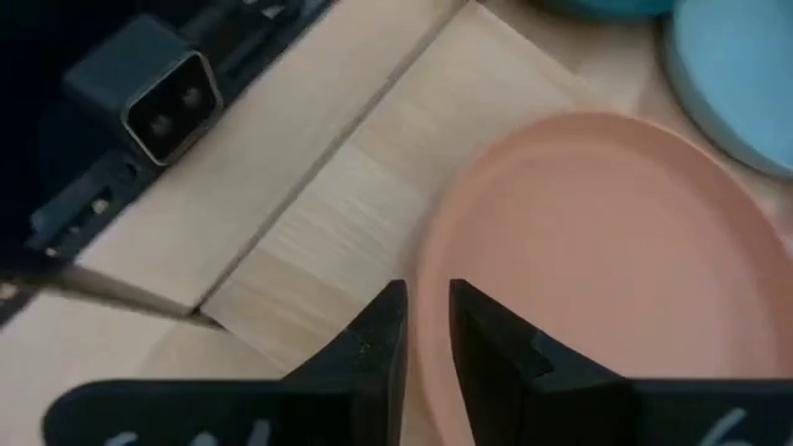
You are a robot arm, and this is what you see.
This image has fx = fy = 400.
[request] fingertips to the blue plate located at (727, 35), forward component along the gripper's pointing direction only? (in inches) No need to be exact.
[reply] 10 inches
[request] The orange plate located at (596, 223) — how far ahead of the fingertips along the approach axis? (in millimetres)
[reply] 82 millimetres
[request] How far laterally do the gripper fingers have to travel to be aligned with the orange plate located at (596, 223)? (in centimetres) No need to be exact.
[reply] right by 9 centimetres
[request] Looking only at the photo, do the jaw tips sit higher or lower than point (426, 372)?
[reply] higher
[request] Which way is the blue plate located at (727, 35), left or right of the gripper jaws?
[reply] right
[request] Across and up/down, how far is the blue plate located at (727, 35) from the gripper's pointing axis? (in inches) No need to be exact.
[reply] right by 10 inches / up by 3 inches
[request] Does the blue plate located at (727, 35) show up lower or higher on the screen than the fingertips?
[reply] higher
